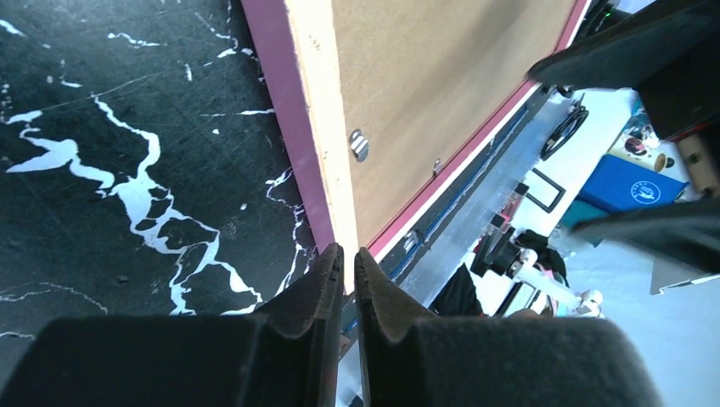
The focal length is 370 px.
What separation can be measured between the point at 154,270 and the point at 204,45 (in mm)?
80

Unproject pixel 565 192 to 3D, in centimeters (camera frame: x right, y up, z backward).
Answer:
(123.2, 8.4, -212.1)

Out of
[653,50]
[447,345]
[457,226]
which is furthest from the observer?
[457,226]

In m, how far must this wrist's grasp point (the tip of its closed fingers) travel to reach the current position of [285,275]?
0.075

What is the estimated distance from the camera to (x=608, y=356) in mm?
31

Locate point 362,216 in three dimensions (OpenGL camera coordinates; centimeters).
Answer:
(0.6, -0.6, -22.7)

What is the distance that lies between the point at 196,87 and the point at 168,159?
0.076 feet

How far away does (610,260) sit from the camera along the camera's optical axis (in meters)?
2.271

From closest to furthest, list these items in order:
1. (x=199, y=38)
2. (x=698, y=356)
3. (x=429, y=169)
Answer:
(x=199, y=38), (x=429, y=169), (x=698, y=356)

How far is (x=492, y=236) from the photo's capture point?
3.114ft

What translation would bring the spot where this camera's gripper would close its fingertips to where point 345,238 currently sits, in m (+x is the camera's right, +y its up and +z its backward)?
(-0.002, 0.001, -0.041)

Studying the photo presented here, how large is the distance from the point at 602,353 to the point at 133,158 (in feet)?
0.364

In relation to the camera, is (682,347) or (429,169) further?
(682,347)

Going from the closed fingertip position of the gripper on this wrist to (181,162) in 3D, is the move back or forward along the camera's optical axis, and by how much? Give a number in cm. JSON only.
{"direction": "back", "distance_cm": 3.6}

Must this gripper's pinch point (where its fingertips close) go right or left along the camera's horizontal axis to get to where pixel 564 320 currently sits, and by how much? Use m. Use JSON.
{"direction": "right", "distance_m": 0.021}

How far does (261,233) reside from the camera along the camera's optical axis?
6.66 inches

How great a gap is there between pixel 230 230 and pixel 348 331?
29.2 cm

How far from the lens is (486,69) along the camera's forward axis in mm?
255

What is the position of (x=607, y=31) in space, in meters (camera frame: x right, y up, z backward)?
(0.128, 0.089, -0.183)

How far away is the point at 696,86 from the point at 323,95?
20.6 centimetres

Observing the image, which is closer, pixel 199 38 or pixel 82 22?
pixel 82 22

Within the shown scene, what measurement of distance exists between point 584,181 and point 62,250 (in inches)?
100.86

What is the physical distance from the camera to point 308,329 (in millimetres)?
66

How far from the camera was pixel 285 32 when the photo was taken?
3.77 inches

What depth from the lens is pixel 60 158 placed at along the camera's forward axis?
0.087 metres

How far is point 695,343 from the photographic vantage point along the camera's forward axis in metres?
1.971
